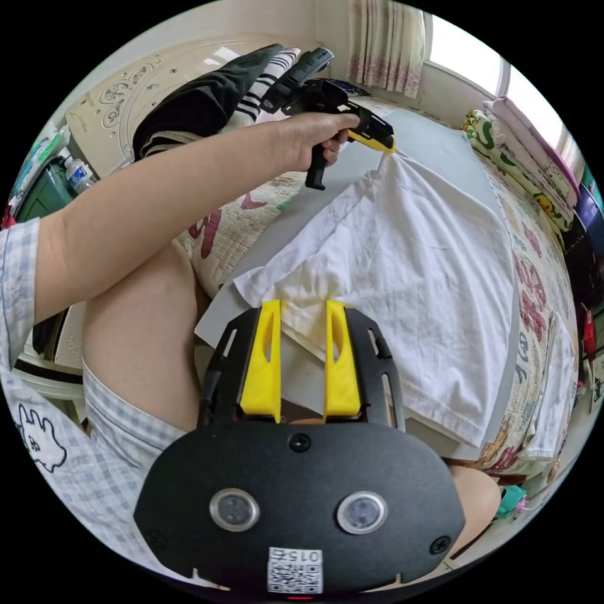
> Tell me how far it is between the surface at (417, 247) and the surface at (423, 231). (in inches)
1.5
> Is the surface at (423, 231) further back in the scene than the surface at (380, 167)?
no
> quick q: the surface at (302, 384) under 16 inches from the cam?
yes
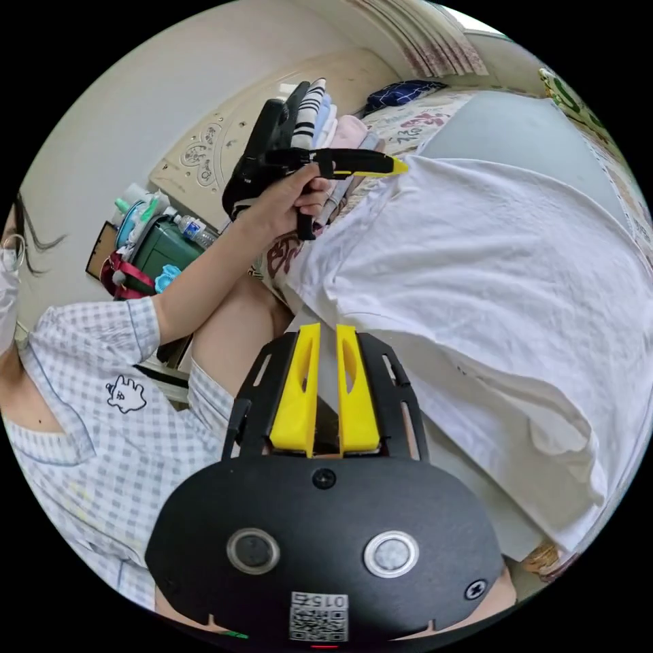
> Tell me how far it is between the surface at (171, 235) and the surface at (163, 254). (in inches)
4.6
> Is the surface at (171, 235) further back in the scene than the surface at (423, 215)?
yes
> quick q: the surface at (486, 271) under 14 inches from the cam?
yes
